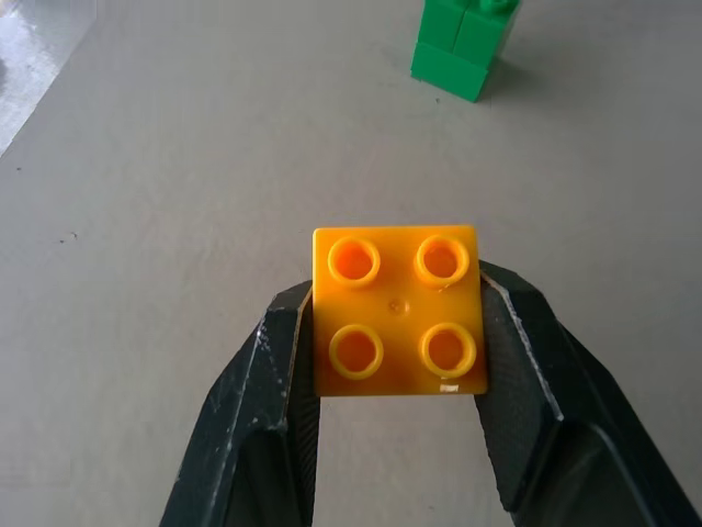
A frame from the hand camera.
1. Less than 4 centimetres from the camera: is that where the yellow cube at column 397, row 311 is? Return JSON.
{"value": false}
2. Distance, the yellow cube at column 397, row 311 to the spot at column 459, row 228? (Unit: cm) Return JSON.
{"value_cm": 2.0}
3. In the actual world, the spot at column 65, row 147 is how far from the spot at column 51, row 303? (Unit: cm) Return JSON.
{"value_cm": 5.8}
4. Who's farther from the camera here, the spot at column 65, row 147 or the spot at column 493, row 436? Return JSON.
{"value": "spot at column 65, row 147"}
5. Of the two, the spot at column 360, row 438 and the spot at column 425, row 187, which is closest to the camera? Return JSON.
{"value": "spot at column 360, row 438"}
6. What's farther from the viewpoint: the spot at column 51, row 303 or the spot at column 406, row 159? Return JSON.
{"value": "spot at column 406, row 159"}
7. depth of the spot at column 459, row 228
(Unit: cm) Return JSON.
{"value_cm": 8.3}
